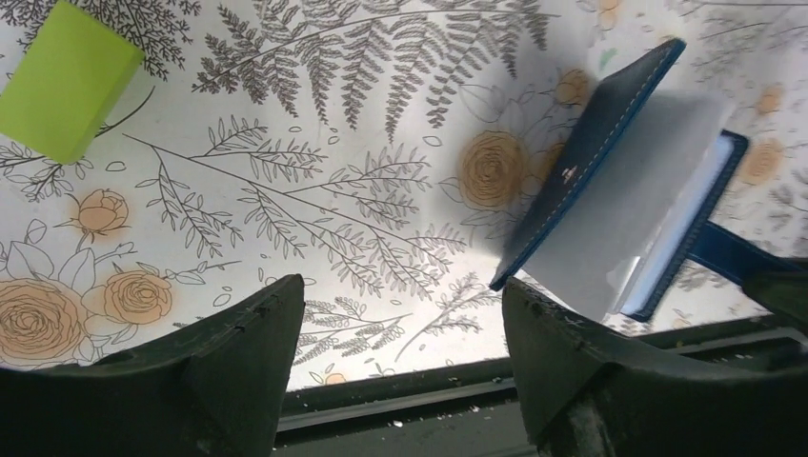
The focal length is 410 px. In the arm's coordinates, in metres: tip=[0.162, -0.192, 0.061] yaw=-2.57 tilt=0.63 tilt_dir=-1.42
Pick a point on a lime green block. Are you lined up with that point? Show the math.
Lime green block: pixel (60, 95)
Going straight down, the gripper lands at: (369, 238)
Error right in the image ≈ -0.108 m
Error up in the image ≈ 0.066 m
Image right, in the arm's axes = (cos(yaw), sin(yaw)) = (cos(-2.57), sin(-2.57)) = (-0.841, -0.541)
Image up, in the arm's axes = (-sin(yaw), cos(yaw)) = (0.541, -0.841)
Move = error right · image right + error up · image up = -0.108 · (-0.841, -0.541) + 0.066 · (0.541, -0.841) = (0.127, 0.003) m
Target = tip + move = (0.162, -0.192) + (0.127, 0.003) = (0.289, -0.189) m
Length of the move = √(0.127² + 0.003²) = 0.127 m
Lined up (within 0.02 m)? 0.127 ≥ 0.02, so no
